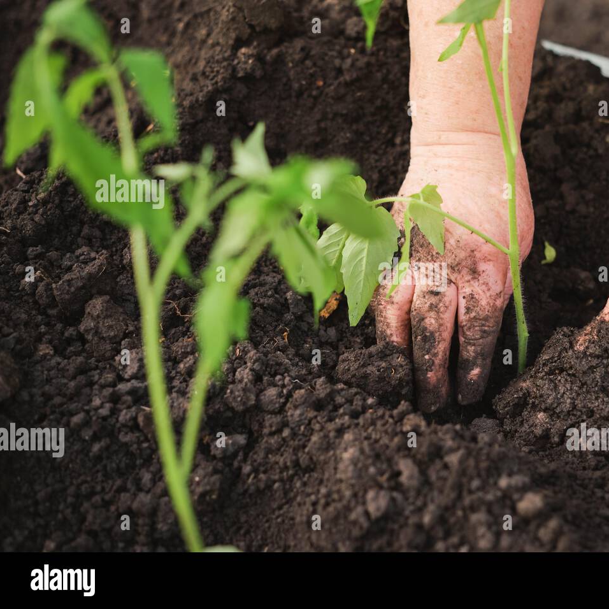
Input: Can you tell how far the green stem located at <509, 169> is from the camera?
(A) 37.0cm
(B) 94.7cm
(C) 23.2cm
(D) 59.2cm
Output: D
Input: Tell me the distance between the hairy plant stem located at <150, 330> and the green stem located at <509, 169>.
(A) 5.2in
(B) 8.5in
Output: B
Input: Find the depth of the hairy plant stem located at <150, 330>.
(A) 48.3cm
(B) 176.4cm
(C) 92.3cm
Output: A
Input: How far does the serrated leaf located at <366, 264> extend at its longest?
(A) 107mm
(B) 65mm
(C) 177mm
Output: B
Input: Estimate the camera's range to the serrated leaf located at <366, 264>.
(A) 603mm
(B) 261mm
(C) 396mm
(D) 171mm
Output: A
